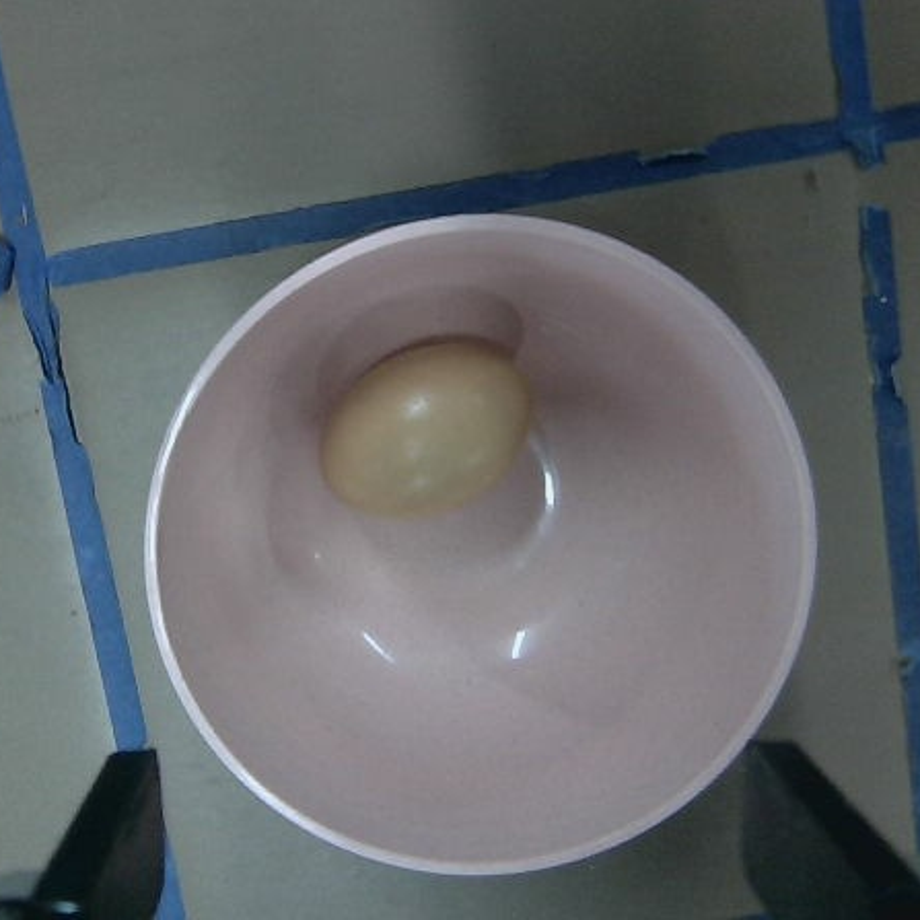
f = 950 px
Q1. whats the distance gripper tips -> the pink bowl at pixel x=499, y=684
[inches]
A1. 4.3 inches

Q2. Is 2.9 inches more than the distance from the fingertips to the egg at pixel x=431, y=427? (yes/no)
A2. no

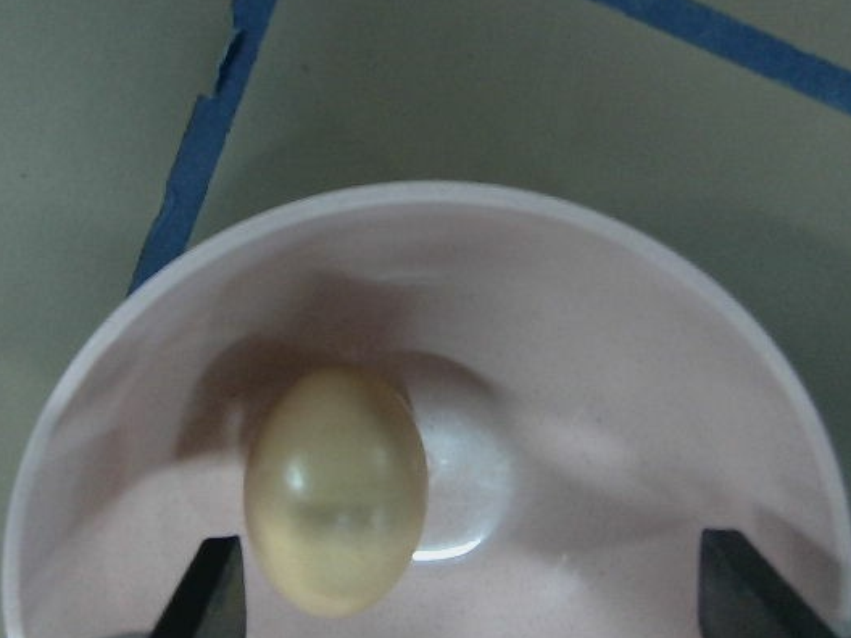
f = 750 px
Q3. whats the distance gripper tips -> the bowl at pixel x=608, y=411
[inches]
A3. 1.9 inches

Q4. Is 0.69 inches more than the distance from the fingertips to the egg at pixel x=336, y=469? (yes/no)
A4. no

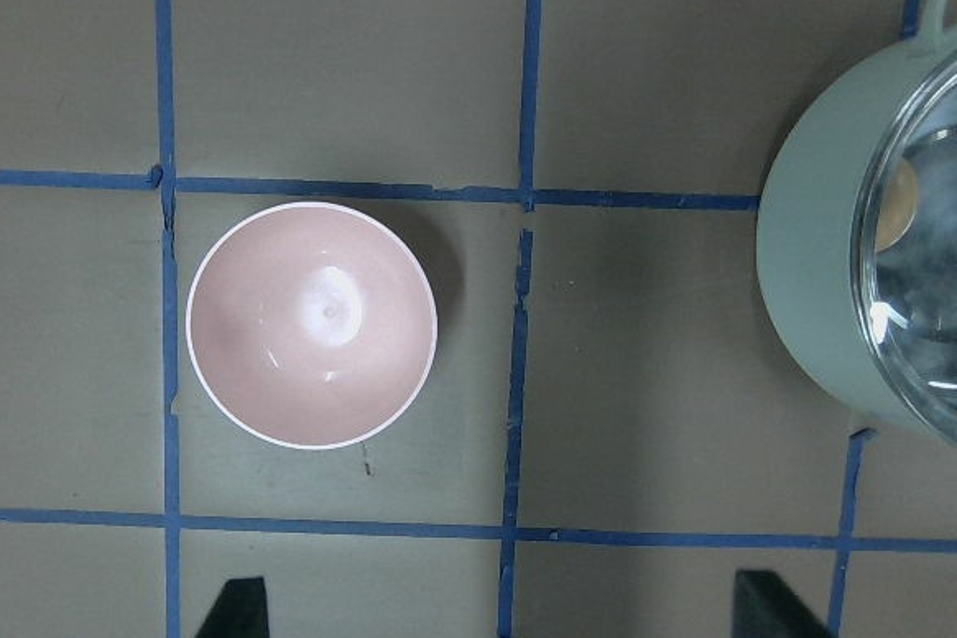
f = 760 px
Q5. whats the distance gripper tips -> the pink bowl at pixel x=311, y=319
[inches]
A5. 14.3 inches

Q6. Is 10 inches more than the distance from the fingertips to the lid at pixel x=903, y=237? (yes/no)
A6. no

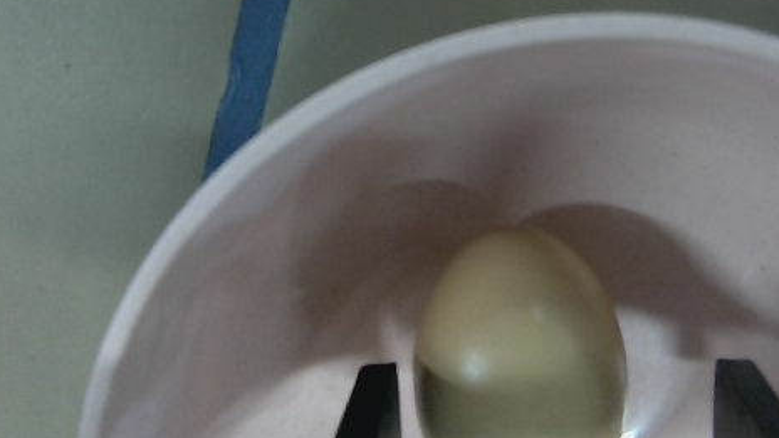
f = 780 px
Q7. whats the distance gripper tips -> the egg at pixel x=519, y=361
[inches]
A7. 1.1 inches

Q8. Is 1 inch more than the distance from the fingertips to the bowl at pixel x=769, y=207? (yes/no)
A8. no

